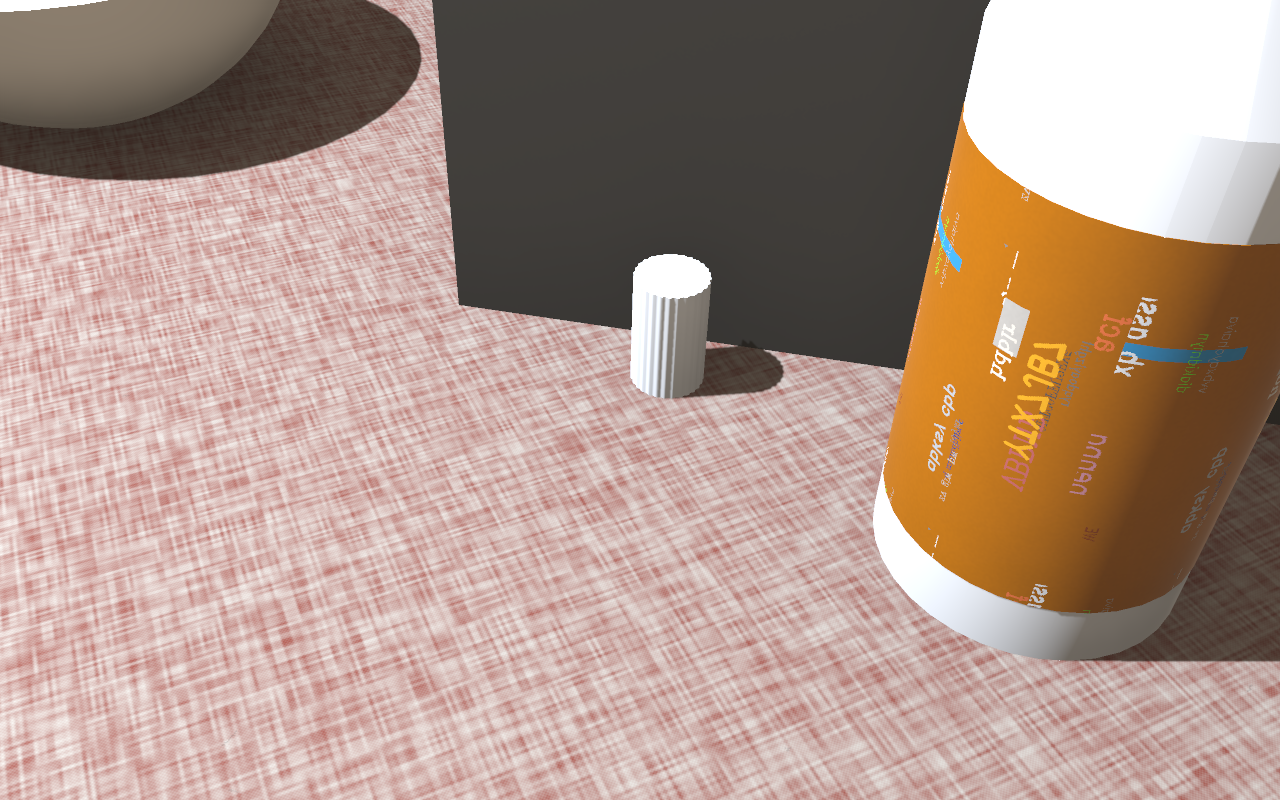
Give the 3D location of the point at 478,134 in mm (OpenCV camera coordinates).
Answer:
(-40, -65, 290)

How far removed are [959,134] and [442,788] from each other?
0.148m

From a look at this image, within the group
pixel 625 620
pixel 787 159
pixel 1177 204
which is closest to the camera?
pixel 1177 204

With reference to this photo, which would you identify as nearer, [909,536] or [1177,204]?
[1177,204]

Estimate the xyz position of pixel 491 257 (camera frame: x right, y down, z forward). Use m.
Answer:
(-0.039, -0.038, 0.313)

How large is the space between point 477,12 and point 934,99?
105 millimetres

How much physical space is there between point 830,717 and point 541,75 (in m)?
0.157

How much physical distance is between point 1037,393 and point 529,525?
115mm

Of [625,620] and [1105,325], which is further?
[625,620]

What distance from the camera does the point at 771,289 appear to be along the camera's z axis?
0.989ft

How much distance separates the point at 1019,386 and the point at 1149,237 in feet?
0.119

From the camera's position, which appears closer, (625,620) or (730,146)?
(625,620)

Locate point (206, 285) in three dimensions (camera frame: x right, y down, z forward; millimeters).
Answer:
(-121, -32, 329)

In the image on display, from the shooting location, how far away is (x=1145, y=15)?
16.6 centimetres

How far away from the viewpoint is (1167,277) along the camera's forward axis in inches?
7.06

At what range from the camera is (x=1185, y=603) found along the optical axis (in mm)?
251

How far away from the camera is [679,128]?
0.278m

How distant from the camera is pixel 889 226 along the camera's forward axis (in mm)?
283

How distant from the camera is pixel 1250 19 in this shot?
0.161 metres

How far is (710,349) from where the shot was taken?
31.3cm

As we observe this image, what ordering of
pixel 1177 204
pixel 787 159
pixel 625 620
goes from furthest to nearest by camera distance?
pixel 787 159
pixel 625 620
pixel 1177 204

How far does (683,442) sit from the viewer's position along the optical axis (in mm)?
285
